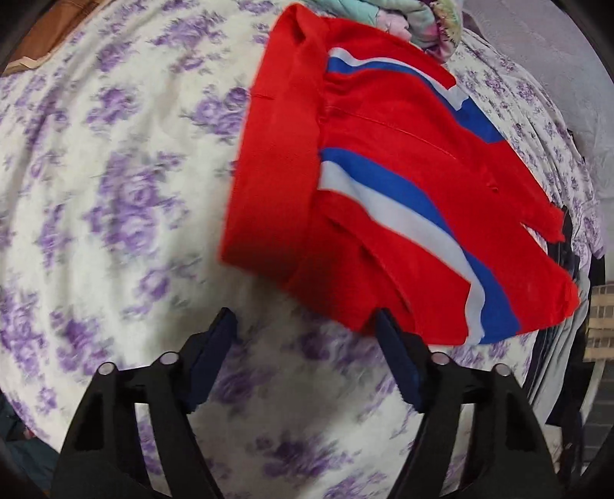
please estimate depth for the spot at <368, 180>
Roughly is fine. roughly 13 cm
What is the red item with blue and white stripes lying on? a white floral sheet
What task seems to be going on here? folding a garment
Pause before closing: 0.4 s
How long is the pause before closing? The pause before closing is 0.4 s.
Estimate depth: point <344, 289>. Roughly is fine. roughly 12 cm
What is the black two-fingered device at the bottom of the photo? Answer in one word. gripper
